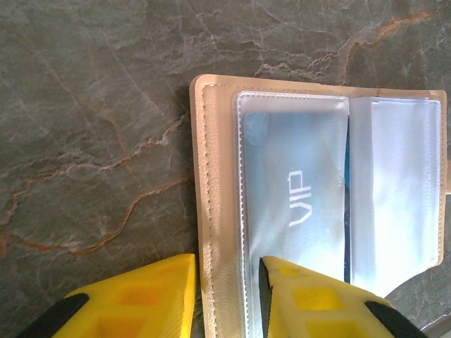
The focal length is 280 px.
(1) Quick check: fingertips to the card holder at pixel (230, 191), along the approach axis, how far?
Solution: approximately 10 mm
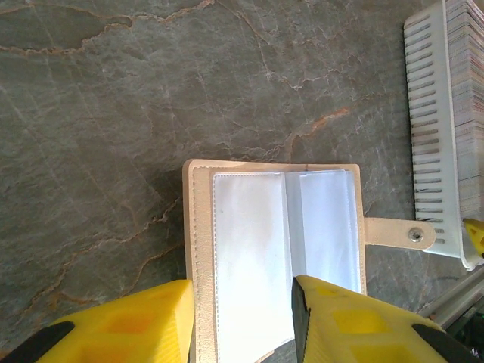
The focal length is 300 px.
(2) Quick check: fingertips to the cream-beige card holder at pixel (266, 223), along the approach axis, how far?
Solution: approximately 62 mm
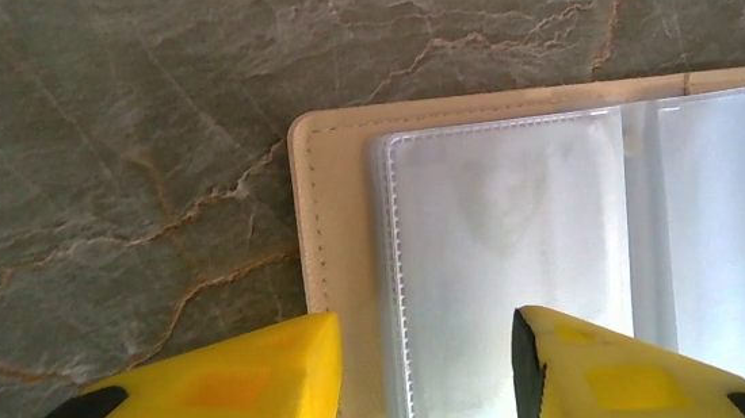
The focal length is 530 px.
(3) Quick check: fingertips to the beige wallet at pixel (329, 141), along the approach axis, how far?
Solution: approximately 17 mm
